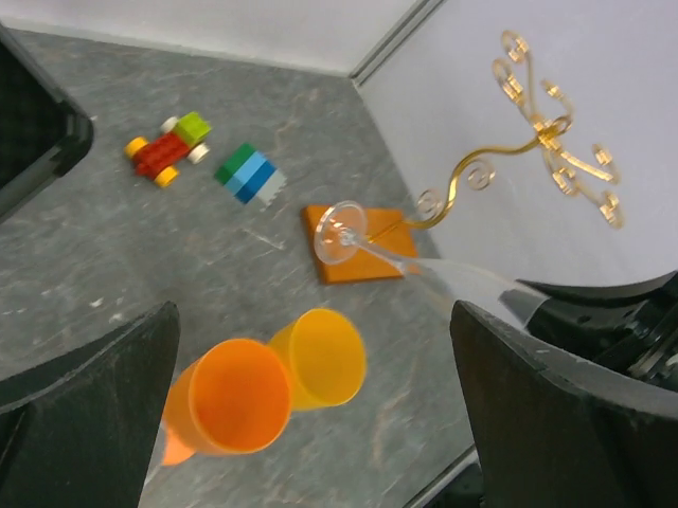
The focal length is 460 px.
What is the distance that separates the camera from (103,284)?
465mm

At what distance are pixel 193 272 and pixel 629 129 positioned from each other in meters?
0.639

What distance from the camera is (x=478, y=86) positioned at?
81.5 centimetres

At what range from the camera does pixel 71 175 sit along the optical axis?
1.614 ft

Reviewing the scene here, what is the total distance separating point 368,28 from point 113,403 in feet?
2.905

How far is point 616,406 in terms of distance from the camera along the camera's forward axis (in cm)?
6.9

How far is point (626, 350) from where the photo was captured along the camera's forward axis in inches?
10.57

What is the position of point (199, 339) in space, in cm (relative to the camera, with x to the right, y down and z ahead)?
(-15.6, 9.5, 50.6)

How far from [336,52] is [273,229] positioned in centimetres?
43.3

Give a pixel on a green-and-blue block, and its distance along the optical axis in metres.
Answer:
[251,171], 0.613 metres

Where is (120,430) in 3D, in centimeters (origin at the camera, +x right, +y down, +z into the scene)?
(-5.0, 4.0, 10.1)

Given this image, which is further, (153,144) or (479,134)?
(479,134)

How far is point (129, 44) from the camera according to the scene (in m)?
0.617

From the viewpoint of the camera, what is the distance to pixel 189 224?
1.828 feet

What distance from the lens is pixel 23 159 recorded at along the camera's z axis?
32.4 centimetres

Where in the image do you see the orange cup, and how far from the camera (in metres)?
(229, 397), 0.402 metres

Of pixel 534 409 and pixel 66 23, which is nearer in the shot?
pixel 534 409

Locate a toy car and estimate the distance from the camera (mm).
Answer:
(166,148), 550 mm

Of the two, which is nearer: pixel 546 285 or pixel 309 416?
pixel 546 285

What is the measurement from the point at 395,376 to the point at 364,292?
13.0cm
